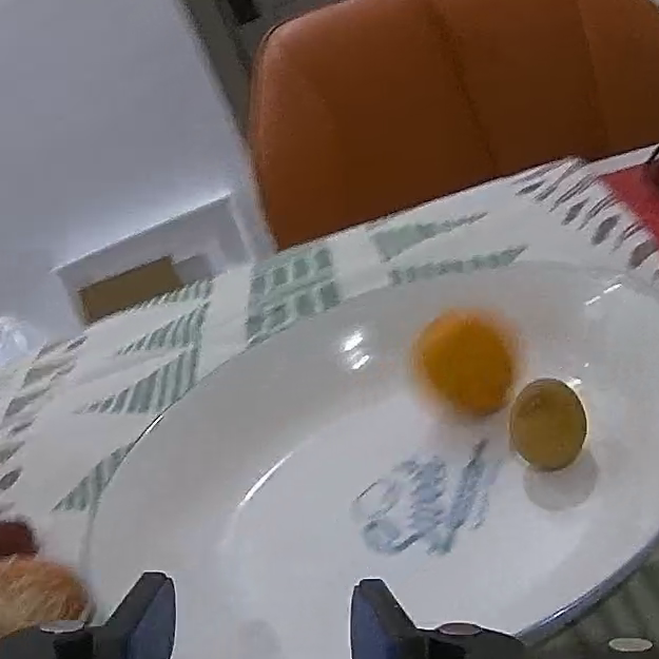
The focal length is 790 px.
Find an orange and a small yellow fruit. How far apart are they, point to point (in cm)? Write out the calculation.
Orange: pixel (467, 353), depth ≈ 27.1 cm
Small yellow fruit: pixel (549, 420), depth ≈ 23.4 cm
Difference in the image plane ≈ 2.8 cm
Depth difference = 27.1 - 23.4 = 3.7 cm
Distance = sqrt(difference in the image plane^2 + depth difference^2) = sqrt(2.8^2 + 3.7^2) = 4.6 cm
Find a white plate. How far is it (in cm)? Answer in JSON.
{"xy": [303, 472], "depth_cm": 29.8}
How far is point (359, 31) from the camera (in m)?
0.735
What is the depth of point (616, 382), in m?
0.242
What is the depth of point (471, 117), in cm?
75.1
